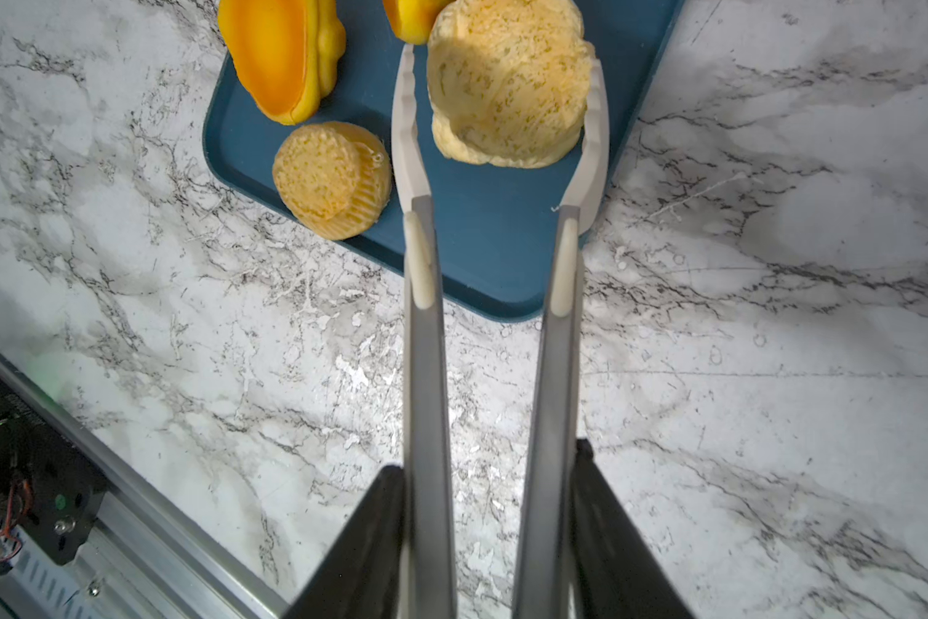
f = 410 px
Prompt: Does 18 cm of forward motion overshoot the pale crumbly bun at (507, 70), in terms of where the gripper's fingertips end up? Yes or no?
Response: yes

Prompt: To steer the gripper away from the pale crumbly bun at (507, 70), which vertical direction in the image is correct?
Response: down

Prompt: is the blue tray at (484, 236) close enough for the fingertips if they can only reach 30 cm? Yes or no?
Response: yes

